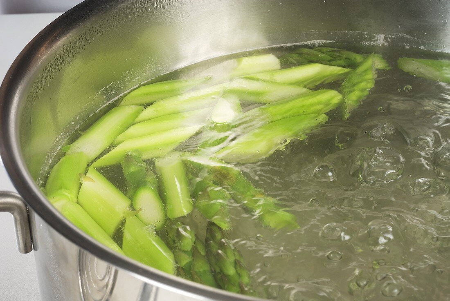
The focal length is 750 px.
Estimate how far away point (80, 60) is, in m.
0.346
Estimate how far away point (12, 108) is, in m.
0.276
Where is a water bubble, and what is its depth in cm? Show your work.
Position in the image: (378, 165)
Opposite edges: (350, 167), (404, 163)
Span in the image = sqrt((404 - 350)**2 + (167 - 163)**2) = 54 px
Physical span ~ 2.2 cm
Distance from the camera = focal length * physical span / span in the image = 750 * 2.2 / 54 = 30.6 cm
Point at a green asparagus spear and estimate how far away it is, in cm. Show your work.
Position in the image: (242, 191)
Opposite edges: (185, 154), (296, 228)
Span in the image = sqrt((296 - 185)**2 + (228 - 154)**2) = 133 px
Physical span ~ 5.4 cm
Distance from the camera = focal length * physical span / span in the image = 750 * 5.4 / 133 = 30.5 cm
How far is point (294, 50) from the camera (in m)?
0.404
